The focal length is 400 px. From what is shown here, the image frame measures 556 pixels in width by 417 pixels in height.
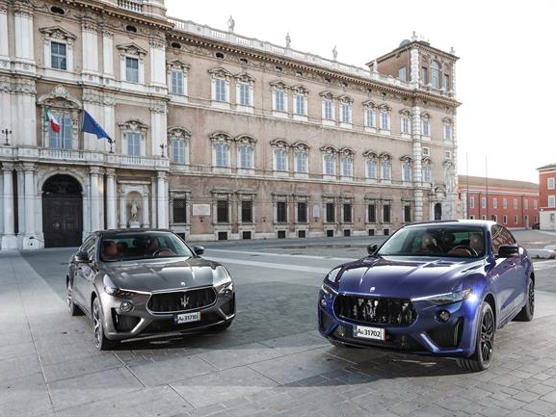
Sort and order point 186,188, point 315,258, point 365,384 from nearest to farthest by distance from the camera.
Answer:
1. point 365,384
2. point 315,258
3. point 186,188

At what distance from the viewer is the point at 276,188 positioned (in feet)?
120

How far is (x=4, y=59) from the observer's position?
973 inches

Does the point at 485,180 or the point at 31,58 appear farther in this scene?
the point at 485,180

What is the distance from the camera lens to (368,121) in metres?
43.6

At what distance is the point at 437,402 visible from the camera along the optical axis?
11.3ft

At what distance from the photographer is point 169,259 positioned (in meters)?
6.15

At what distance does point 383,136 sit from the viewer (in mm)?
44821

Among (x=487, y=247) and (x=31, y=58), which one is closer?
(x=487, y=247)

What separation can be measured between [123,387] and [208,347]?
1372mm

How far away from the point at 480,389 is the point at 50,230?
93.3ft

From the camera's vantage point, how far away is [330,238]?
123 ft

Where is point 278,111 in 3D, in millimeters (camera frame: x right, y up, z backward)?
(90, 9158, -37284)

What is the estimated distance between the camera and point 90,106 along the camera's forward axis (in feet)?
91.0

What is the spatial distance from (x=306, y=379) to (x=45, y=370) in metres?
2.90

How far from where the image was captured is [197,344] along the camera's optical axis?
17.1 ft

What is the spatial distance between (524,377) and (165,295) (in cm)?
401

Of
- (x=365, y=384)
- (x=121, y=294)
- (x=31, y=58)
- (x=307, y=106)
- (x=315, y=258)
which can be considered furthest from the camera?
(x=307, y=106)

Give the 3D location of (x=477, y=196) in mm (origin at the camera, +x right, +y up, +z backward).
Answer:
(31968, 1854, -63854)

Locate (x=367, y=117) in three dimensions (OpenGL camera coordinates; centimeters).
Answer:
(981, 992, -4349)

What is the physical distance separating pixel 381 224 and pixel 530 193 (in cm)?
4450

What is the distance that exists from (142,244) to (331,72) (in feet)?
122

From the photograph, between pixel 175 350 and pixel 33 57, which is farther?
pixel 33 57
